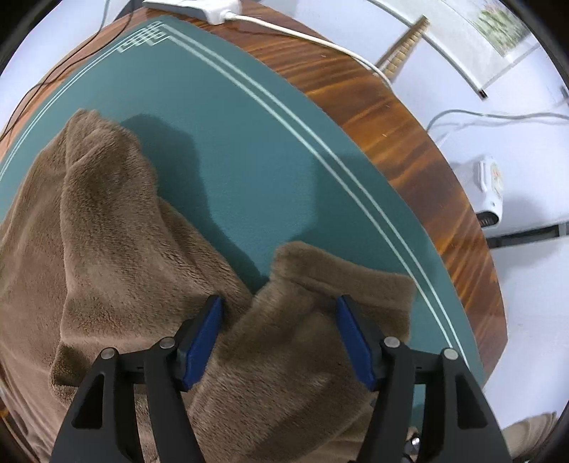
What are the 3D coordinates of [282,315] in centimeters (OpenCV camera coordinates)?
(0.1, 3.9, 11.7)

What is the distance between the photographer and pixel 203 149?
0.490 feet

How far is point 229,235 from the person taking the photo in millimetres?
141

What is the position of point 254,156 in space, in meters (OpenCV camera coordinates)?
(-0.020, -0.066, 0.154)

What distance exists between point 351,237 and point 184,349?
0.129 m

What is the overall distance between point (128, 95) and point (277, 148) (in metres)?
0.174

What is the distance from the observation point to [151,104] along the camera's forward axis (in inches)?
5.78

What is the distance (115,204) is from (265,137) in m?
0.120

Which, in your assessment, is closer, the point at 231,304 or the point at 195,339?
the point at 195,339

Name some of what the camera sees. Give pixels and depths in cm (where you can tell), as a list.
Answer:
- brown fleece garment (89, 232)
- brown fleece sleeve (320, 320): 12.1 cm
- white power strip (199, 9)
- white cable (302, 36)
- green mat (231, 150): 15.3 cm

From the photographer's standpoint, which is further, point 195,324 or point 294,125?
point 294,125

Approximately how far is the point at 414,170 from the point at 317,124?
108 mm

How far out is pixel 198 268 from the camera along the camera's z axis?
0.121 m

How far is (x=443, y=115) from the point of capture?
0.644 meters

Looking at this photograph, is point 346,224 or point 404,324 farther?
point 346,224

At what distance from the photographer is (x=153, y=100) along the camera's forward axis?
14.8 cm

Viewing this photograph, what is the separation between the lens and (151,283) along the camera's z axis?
0.109 meters

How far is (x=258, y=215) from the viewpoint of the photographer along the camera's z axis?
5.76 inches
